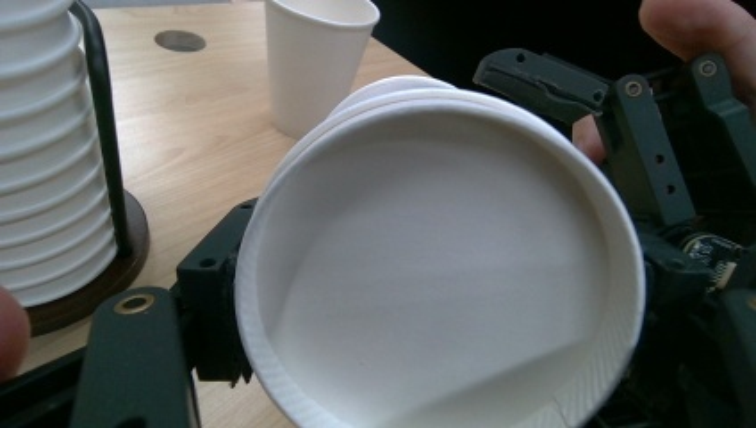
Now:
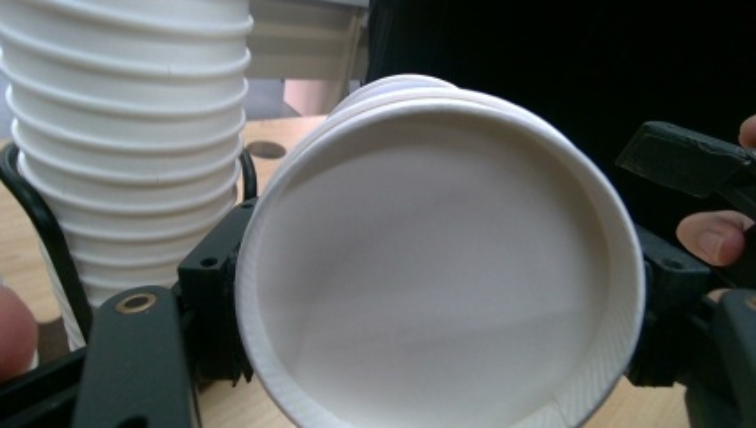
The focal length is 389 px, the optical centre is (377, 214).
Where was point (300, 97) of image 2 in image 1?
out of view
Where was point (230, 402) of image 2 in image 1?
hidden
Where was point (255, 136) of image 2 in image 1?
[167, 25]
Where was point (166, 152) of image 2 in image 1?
out of view
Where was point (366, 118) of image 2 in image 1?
moved
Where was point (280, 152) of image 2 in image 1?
[199, 44]
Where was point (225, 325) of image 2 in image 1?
on the gripper
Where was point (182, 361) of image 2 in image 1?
on the gripper
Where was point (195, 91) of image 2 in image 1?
out of view
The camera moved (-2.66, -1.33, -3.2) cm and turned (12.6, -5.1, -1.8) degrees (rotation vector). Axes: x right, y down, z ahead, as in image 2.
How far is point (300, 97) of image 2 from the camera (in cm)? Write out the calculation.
Same point in image 1: out of view, so can't triangulate
Depth by eye: about 233.2 cm
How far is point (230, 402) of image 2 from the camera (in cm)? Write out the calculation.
Same point in image 1: hidden, so can't triangulate
Depth by eye: about 22.5 cm
